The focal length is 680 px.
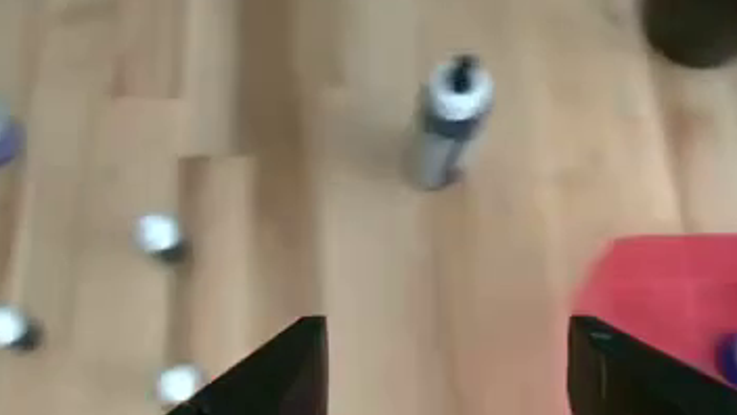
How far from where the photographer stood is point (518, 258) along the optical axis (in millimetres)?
402

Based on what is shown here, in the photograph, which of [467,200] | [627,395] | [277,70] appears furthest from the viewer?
[277,70]

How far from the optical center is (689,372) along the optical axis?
8.1cm

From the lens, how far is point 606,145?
17.11 inches

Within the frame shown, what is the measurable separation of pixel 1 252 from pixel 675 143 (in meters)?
0.417

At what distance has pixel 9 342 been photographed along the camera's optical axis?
34.4 centimetres

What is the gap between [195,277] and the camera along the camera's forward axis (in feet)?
1.275

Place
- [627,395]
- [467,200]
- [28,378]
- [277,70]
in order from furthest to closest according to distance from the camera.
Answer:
[277,70]
[467,200]
[28,378]
[627,395]

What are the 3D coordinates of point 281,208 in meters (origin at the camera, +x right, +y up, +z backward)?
(-0.051, -0.001, -0.407)

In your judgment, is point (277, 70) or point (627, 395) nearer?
point (627, 395)

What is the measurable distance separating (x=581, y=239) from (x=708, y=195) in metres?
0.093

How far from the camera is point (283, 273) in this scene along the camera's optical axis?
1.287 feet

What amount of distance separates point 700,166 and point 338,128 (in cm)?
23.5

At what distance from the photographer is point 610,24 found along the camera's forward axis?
471 millimetres

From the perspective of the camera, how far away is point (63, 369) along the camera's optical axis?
36.6 centimetres

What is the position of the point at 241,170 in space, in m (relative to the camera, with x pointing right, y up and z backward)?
(-0.076, 0.022, -0.416)

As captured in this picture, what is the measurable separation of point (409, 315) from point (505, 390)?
6.8 centimetres

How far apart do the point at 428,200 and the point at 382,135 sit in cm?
5.2

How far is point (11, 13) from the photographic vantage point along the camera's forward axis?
449 millimetres

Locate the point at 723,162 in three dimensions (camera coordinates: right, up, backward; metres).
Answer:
(0.231, 0.029, -0.434)

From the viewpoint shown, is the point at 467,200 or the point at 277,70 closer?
the point at 467,200

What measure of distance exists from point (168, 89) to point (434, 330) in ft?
0.734

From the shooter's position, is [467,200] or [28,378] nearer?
[28,378]
